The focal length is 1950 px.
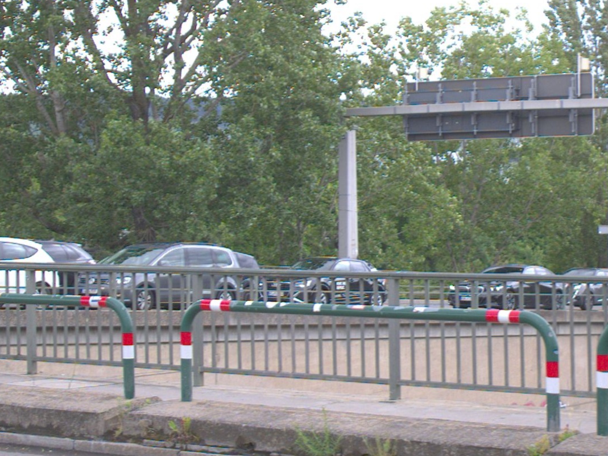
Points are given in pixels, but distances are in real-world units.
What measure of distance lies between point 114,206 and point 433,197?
49.5 ft

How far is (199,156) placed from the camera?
6209 cm

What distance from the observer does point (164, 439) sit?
507 inches

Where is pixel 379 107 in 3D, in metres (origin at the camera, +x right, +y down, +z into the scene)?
(3.00, -4.72, 76.91)

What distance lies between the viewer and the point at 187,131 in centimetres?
6126

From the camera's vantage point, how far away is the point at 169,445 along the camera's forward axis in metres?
12.9

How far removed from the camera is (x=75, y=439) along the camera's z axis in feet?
43.9

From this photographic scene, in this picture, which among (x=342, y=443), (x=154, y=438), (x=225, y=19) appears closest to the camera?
(x=342, y=443)

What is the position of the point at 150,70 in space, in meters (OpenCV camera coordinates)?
(-4.98, -5.09, 63.34)

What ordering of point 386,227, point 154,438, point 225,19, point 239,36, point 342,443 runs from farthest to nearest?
point 386,227
point 225,19
point 239,36
point 154,438
point 342,443

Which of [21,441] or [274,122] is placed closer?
[21,441]

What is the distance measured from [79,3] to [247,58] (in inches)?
371

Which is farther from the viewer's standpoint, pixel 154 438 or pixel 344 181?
pixel 344 181

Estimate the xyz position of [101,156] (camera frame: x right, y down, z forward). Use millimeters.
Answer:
(-6391, -2230, 61521)

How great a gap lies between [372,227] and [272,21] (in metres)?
9.15

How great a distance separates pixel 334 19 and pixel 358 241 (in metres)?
7.75

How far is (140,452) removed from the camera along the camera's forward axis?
13.0 meters

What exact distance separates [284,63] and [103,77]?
19.1ft

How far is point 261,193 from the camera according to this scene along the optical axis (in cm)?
6312

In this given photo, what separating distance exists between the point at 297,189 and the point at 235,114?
30.6 ft

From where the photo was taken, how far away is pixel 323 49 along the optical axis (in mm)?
67721

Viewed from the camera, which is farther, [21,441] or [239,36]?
[239,36]

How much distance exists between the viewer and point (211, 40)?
216 ft
